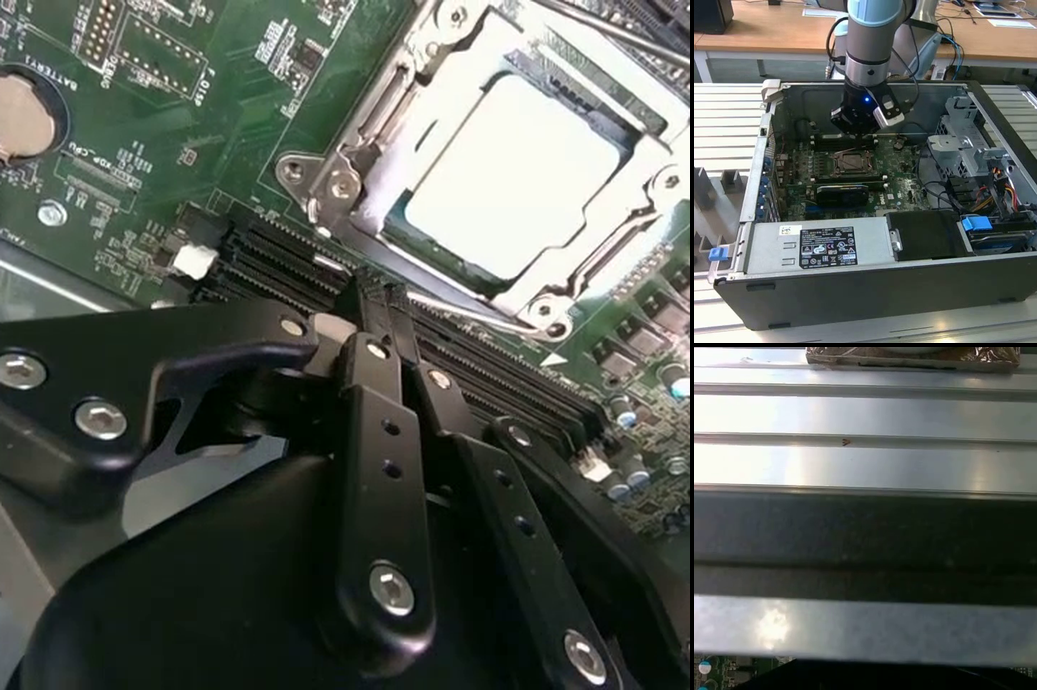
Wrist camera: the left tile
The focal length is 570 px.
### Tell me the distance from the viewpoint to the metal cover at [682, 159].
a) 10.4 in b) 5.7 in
b

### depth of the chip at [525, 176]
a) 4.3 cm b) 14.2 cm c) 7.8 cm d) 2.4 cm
b

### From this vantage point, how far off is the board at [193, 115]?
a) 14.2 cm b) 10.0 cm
a

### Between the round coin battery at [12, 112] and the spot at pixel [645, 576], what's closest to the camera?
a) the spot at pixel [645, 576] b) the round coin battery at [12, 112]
a

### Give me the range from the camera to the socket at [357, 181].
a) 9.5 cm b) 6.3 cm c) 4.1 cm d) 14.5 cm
d

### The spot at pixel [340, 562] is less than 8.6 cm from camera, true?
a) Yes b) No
a

